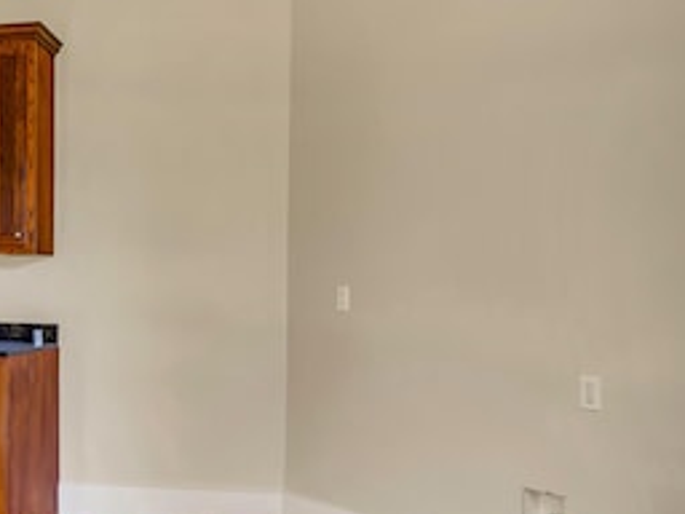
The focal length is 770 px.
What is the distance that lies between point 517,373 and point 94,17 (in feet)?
8.51

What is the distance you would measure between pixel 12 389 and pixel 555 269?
225cm

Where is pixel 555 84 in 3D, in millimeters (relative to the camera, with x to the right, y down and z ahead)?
(679, -577, 2928)

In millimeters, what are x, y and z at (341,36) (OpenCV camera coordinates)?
(-44, -978, 3619)

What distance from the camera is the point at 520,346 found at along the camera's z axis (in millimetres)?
2962

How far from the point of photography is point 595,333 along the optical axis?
2.79m

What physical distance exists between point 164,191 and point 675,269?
2191 mm

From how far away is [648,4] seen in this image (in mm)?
2739

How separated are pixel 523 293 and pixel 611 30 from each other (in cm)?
89

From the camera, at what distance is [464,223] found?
123 inches

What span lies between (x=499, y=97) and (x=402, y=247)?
67cm

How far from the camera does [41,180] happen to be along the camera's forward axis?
3530mm

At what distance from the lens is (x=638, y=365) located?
2701 mm

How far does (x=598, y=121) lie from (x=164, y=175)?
1.92 m

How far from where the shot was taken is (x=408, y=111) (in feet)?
11.0

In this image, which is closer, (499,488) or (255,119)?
(499,488)

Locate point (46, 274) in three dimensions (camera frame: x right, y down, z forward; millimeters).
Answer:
(-1501, 84, 3694)

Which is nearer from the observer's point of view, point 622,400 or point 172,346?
point 622,400

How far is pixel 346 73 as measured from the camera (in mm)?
3584

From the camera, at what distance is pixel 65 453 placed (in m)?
3.64

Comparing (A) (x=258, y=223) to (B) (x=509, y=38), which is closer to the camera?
(B) (x=509, y=38)
